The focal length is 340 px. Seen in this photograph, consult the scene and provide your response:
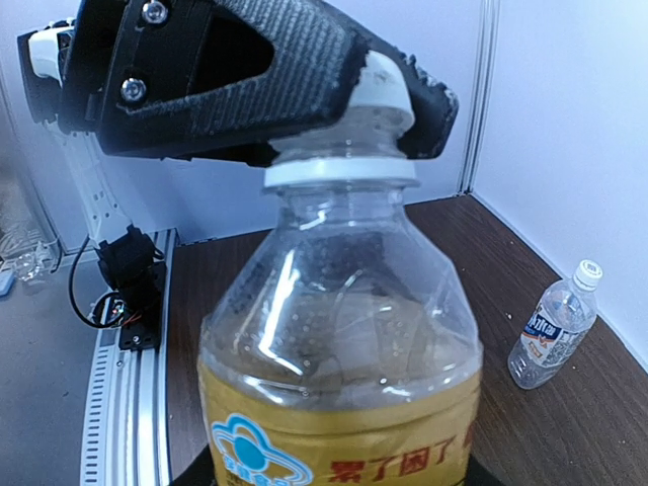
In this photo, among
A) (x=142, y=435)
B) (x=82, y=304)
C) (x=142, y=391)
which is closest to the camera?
(x=142, y=435)

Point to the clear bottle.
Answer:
[552, 329]

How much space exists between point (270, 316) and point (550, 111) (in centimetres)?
70.3

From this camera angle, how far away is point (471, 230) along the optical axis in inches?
27.01

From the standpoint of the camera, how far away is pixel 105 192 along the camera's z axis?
39.9 cm

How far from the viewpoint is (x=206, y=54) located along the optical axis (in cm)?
7.4

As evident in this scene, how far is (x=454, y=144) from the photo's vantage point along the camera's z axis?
77.3 centimetres

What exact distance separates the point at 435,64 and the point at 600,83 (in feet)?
1.143

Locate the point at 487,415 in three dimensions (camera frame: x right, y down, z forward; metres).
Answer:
(0.201, 0.221, 0.365)

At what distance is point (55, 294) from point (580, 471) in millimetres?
909

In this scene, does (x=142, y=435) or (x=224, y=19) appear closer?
(x=224, y=19)

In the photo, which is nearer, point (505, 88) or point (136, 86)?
point (136, 86)

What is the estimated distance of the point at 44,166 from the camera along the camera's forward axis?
50.9 cm

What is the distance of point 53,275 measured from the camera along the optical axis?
56.8 cm

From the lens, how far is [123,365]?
420 millimetres

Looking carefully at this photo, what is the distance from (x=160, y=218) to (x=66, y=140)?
339mm

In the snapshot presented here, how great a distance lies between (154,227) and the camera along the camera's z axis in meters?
0.680

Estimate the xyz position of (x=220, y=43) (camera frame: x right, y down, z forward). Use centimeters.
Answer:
(-2.8, -5.0, 7.5)

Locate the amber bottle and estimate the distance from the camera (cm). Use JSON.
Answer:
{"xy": [344, 334], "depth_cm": 5.6}
